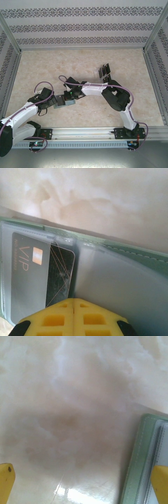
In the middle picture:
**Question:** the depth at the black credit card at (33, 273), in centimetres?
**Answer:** 10.0 cm.

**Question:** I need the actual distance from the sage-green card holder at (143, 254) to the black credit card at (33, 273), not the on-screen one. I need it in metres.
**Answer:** 0.075 m.

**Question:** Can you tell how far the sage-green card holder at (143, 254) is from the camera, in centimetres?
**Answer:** 6.9 cm.

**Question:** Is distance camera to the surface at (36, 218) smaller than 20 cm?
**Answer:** Yes.

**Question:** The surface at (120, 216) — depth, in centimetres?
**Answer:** 7.3 cm.

